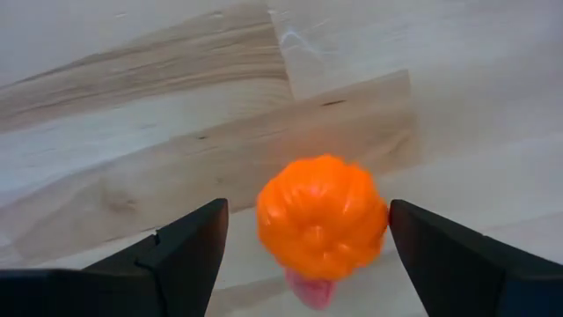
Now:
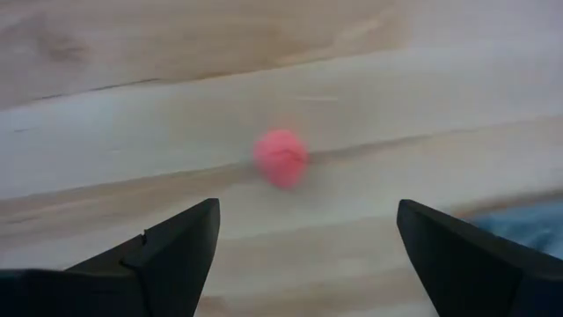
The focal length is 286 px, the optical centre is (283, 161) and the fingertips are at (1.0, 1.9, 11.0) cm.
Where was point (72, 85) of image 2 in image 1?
[127, 229]
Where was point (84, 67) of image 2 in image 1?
[136, 215]
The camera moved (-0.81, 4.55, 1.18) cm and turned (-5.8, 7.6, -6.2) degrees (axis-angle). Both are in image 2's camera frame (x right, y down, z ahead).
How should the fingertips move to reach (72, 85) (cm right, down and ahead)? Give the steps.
Same point in image 1: (127, 229)
Lens distortion: small
Corrected for the turn = (127, 229) rotated by (5.8, -7.6, 6.2) degrees = (71, 183)
Shift in y = 183 - 85 = 98 px
Pixels from centre = 183 - 161 = 22 px
Depth = (focal length × move down - pixels from centre × move ahead) / shift = (286 × 4.55 - 22 × 1.18) / 98 = (1301.3 - 25.96) / 98 = 1275.34 / 98 = 13.0 cm
Right of the camera ≈ -9.8 cm
Down from the camera ≈ -3.5 cm
Offset = (right, down, depth) - fingertips = (-9.8, -3.5, 13.0) - (1.0, 1.9, 11.0) = (-10.8, -5.4, 2.0) cm
Between the fingers? no
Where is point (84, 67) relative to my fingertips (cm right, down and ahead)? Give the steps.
Same point in image 1: (136, 215)
Lens distortion: small
Corrected for the turn = (136, 215) rotated by (5.8, -7.6, 6.2) degrees = (82, 169)
Shift in y = 169 - 67 = 102 px
Pixels from centre = 169 - 161 = 8 px
Depth = (focal length × move down - pixels from centre × move ahead) / shift = (286 × 4.55 - 8 × 1.18) / 102 = (1301.3 - 9.44) / 102 = 1291.86 / 102 = 12.7 cm
Right of the camera = (x - centre x) × depth / focal length = (84 - 283) × 12.7 / 286 = -8.8 cm
Down from the camera = (y - centre y) × depth / focal length = (67 - 161) × 12.7 / 286 = -4.2 cm
Offset = (right, down, depth) - fingertips = (-8.8, -4.2, 12.7) - (1.0, 1.9, 11.0) = (-9.8, -6.1, 1.7) cm
Between the fingers? no
